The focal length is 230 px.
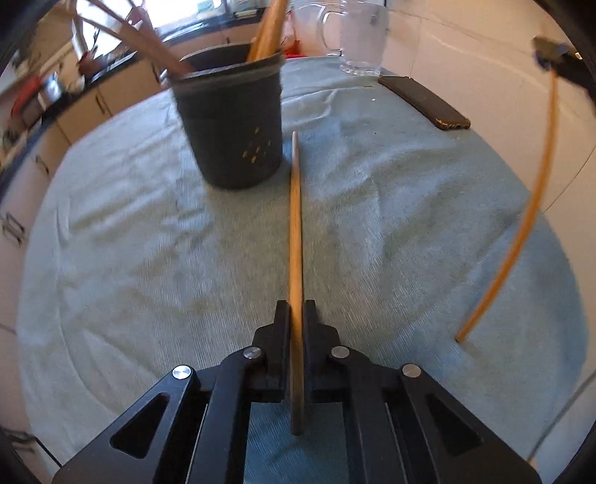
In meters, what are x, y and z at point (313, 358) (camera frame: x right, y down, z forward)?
(0.006, 0.040, 0.076)

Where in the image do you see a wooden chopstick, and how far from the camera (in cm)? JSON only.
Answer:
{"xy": [295, 223], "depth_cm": 15.7}

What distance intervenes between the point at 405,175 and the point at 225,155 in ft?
0.498

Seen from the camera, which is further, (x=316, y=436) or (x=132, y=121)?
(x=132, y=121)

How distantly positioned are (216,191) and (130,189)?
0.348 feet

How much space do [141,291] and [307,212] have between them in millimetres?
135

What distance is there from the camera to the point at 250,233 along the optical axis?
15.6 centimetres

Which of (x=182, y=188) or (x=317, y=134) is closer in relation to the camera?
(x=182, y=188)

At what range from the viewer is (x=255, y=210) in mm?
165

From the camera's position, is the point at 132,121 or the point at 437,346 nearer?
the point at 437,346

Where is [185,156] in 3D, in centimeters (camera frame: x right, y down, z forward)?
(-11.3, -9.4, 20.2)

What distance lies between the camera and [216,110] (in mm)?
110

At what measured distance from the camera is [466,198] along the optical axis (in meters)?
0.171

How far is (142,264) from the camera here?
0.476 feet

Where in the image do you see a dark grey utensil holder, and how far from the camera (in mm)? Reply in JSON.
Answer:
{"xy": [231, 123], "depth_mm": 122}

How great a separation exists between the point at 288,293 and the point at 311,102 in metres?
0.238

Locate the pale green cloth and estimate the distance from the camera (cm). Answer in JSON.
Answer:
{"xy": [130, 231], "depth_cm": 16.0}

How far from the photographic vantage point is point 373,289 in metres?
0.135

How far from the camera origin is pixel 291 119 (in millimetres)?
225

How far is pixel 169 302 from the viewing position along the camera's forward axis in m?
0.132
